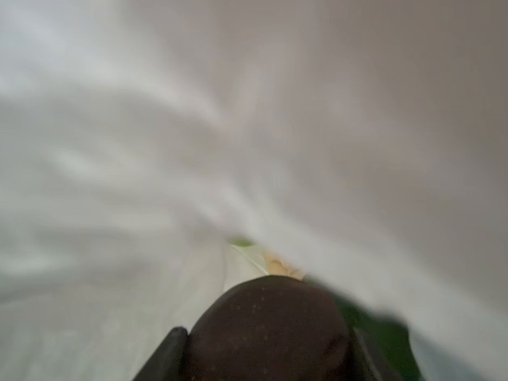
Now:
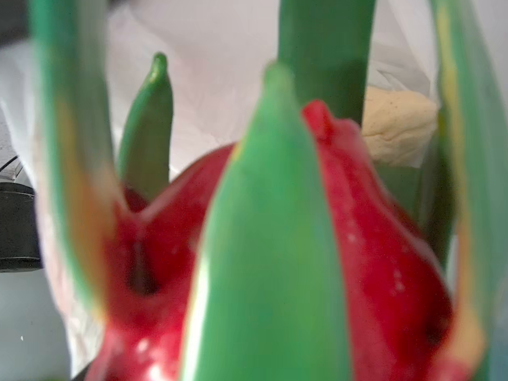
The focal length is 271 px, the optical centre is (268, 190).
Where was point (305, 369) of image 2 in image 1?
out of view
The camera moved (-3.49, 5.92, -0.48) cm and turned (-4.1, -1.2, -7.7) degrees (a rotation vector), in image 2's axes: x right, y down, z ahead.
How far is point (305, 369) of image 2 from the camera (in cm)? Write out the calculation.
Match in image 1: out of view, so can't triangulate
Depth: about 4.9 cm
